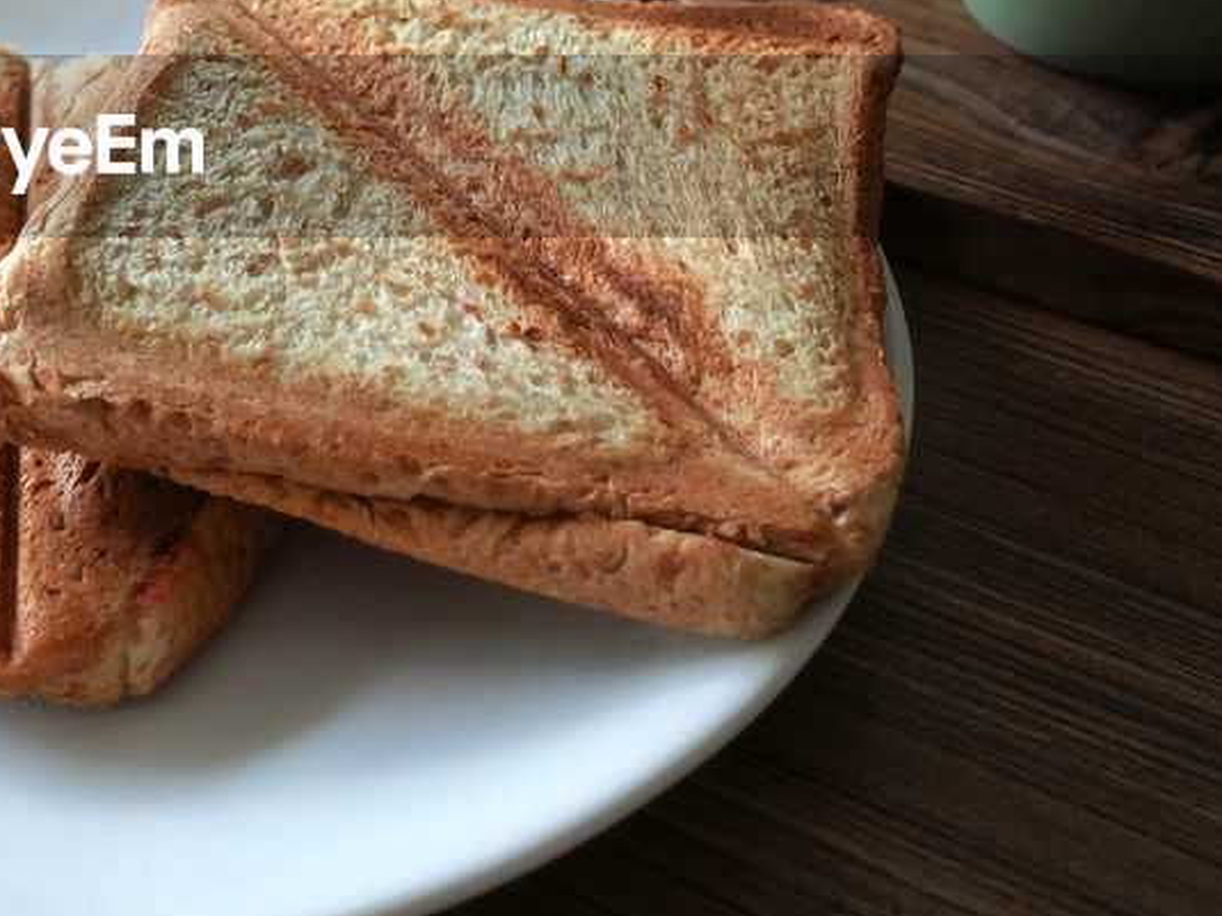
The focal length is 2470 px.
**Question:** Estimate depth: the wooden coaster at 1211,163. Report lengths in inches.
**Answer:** Approximately 14.2 inches.

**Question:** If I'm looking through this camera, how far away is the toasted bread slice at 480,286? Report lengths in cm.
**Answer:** 31.2 centimetres.

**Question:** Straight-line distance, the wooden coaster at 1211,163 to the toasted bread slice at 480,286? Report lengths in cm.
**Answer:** I'd say 12.2 centimetres.

